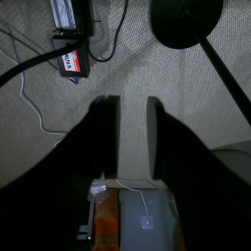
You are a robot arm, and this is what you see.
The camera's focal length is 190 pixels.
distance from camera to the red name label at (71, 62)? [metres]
0.605 metres
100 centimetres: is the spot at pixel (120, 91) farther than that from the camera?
no
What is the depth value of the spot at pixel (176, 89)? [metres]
0.820 metres
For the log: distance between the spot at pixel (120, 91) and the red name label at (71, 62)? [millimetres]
266 millimetres
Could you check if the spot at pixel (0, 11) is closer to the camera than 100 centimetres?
yes
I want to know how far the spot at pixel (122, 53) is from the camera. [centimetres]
69.5 centimetres
